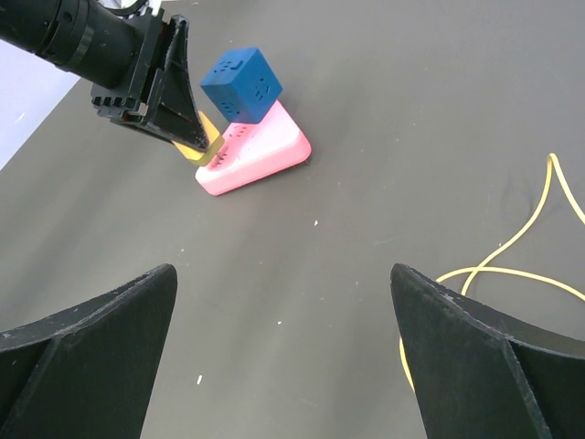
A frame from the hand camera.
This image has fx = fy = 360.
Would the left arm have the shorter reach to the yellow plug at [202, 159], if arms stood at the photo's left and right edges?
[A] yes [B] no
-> A
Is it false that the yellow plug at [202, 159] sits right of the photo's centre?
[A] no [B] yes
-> B
